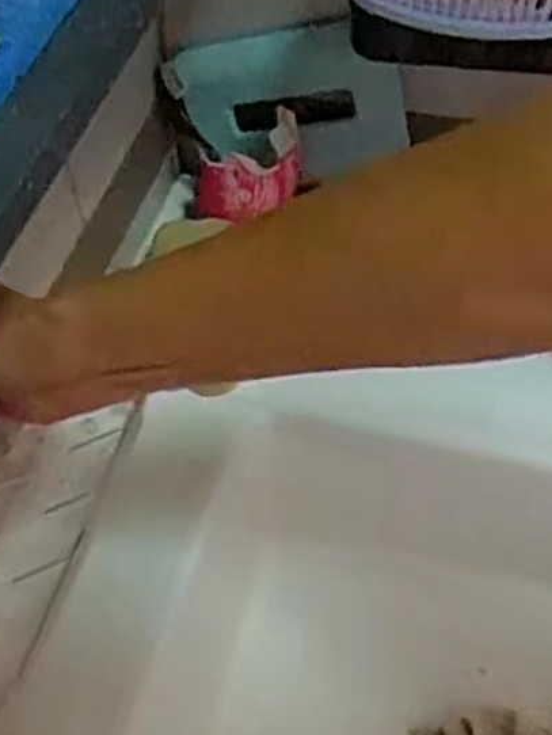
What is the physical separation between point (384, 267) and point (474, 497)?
0.387 meters

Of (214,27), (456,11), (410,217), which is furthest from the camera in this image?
(214,27)

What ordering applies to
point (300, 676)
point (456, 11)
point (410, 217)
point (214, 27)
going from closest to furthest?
1. point (410, 217)
2. point (456, 11)
3. point (214, 27)
4. point (300, 676)

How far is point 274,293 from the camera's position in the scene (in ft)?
0.997

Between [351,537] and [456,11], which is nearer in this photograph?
[456,11]

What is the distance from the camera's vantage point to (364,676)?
670mm

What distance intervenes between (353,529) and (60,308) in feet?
1.281

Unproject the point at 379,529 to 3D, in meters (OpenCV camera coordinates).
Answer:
(0.075, 0.119, 0.660)

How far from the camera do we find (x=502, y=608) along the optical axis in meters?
0.660

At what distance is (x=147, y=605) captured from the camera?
65.1 centimetres

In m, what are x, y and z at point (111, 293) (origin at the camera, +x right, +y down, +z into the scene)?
(-0.059, -0.027, 0.320)

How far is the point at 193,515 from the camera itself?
65.6 cm

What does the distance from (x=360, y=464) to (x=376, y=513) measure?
0.136ft

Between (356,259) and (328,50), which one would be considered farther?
(328,50)

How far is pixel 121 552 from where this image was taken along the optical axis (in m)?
0.648

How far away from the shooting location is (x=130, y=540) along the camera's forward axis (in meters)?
0.649

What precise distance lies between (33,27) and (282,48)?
345 mm

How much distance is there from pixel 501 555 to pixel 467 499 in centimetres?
5.0

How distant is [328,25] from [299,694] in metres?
0.475

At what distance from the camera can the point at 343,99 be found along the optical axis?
2.110 ft

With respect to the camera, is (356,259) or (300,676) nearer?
(356,259)

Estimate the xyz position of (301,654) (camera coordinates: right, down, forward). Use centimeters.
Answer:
(1.9, 21.4, 66.9)

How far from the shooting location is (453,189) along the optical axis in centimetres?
27.5
